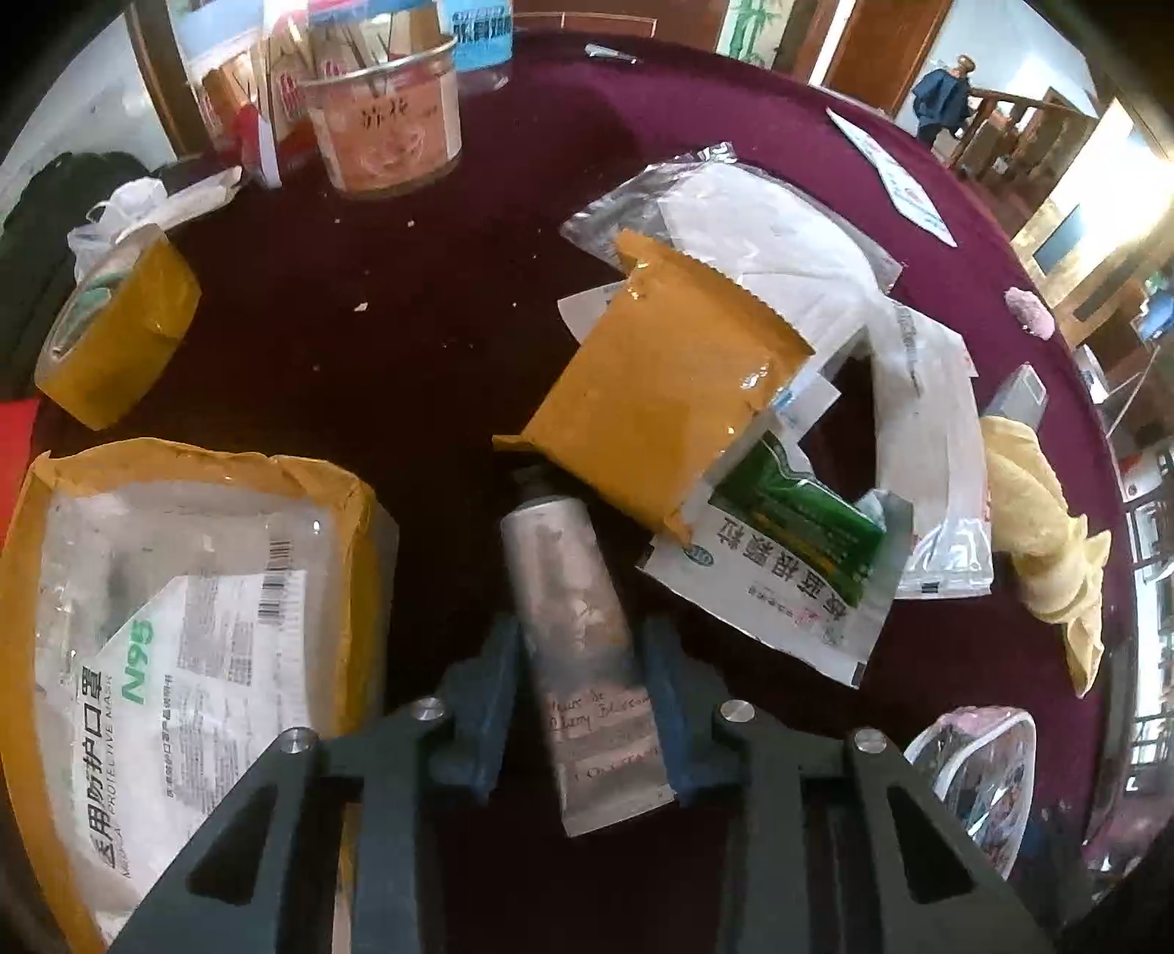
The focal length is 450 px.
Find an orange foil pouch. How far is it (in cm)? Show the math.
Pixel: (682, 362)
Edges: (582, 344), (743, 443)
Size in the image = sqrt((743 - 582)^2 + (443 - 344)^2) = 189 px
Actual size: about 5.0 cm
Depth = focal length * actual size / size in the image = 450 * 5.0 / 189 = 11.9 cm
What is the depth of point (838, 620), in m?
0.123
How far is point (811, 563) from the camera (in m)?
0.125
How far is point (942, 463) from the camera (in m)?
0.121
